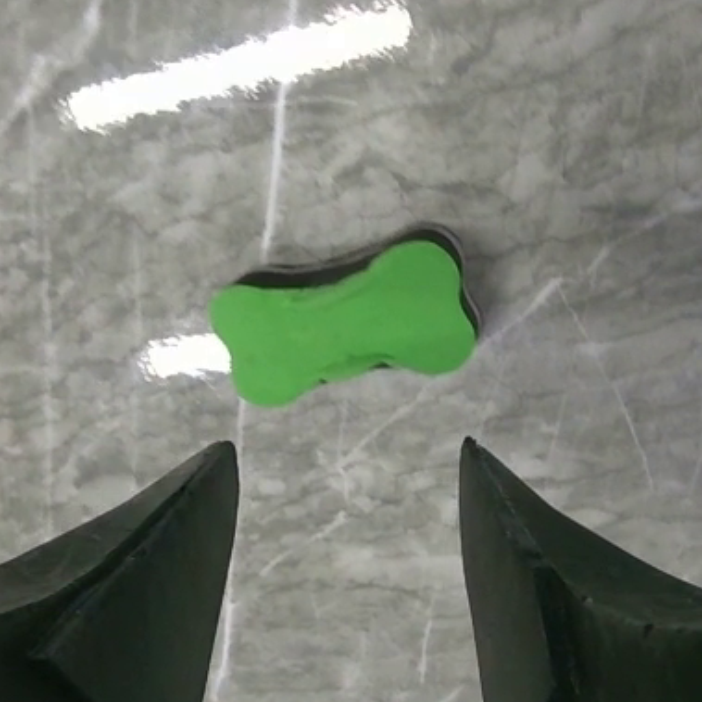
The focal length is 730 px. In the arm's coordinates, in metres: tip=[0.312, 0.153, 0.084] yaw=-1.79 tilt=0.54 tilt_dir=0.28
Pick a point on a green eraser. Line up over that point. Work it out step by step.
Green eraser: at (389, 304)
Spot straight below the gripper: (408, 363)
Error right in the image ≈ -0.006 m
Error up in the image ≈ 0.016 m
Image right, in the arm's axes = (cos(yaw), sin(yaw)) = (cos(-1.79), sin(-1.79)) = (-0.217, -0.976)
Image up, in the arm's axes = (-sin(yaw), cos(yaw)) = (0.976, -0.217)
Move = error right × image right + error up × image up = -0.006 × (-0.217, -0.976) + 0.016 × (0.976, -0.217) = (0.017, 0.002) m
Goal = tip + move = (0.312, 0.153) + (0.017, 0.002) = (0.329, 0.155) m
Distance to move = √(0.017² + 0.002²) = 0.017 m
Lined up to begin with (within 0.02 m)? 0.017 < 0.02, so yes
